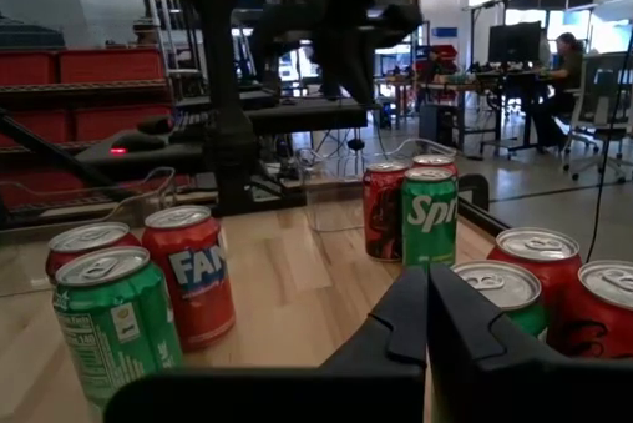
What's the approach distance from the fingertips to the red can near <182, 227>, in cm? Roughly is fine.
22
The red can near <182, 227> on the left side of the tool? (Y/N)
Y
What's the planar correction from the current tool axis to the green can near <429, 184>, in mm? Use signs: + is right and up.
46, -72
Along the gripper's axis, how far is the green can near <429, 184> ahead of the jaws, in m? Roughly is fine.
0.33
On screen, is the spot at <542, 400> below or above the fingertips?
below
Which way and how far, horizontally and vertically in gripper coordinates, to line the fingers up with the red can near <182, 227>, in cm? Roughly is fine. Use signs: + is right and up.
-17, -8
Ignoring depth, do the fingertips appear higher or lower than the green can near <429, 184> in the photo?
lower
